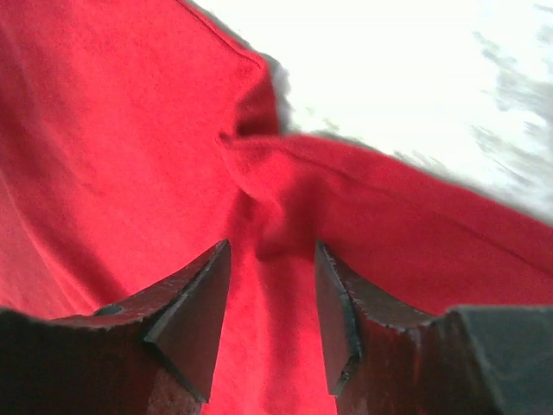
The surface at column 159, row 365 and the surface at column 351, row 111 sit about 9.8 cm from each other.
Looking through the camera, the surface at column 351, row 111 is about 12.2 cm away.
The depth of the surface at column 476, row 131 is 10.7 cm.
